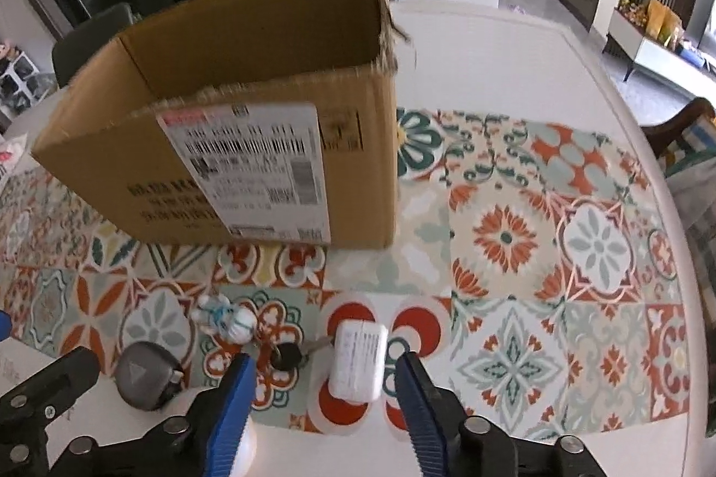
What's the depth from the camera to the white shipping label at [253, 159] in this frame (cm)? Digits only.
15.8

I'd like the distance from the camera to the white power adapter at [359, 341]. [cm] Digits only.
17.7

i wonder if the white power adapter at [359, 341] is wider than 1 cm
Yep.

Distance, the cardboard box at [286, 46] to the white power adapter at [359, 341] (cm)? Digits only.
23.0

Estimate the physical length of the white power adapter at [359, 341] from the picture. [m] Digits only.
0.044

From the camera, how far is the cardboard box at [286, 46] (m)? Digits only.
0.224

